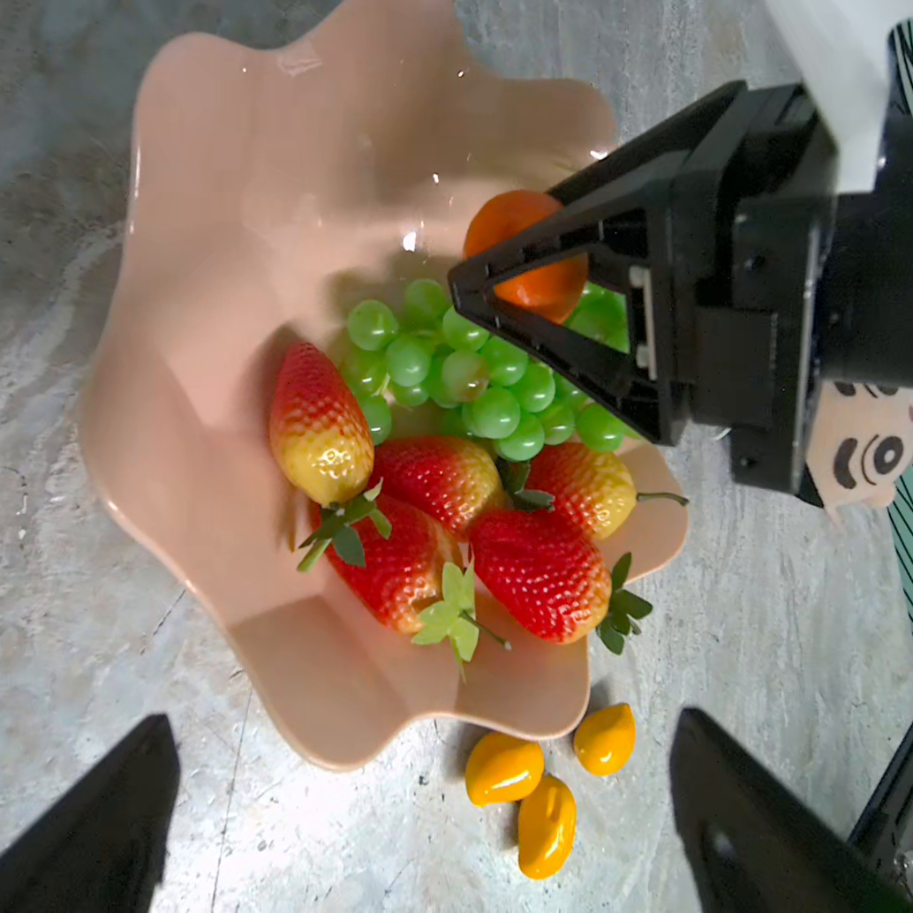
(1) hand lined up w/ the red strawberry at x=318, y=429 to within 2.1 cm? Yes or no?
Solution: no
(2) hand lined up w/ the paler strawberry at x=583, y=477 to within 4 cm? Yes or no?
Solution: no
(3) hand lined up w/ the fruit bowl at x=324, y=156 to within 5 cm? Yes or no?
Solution: no
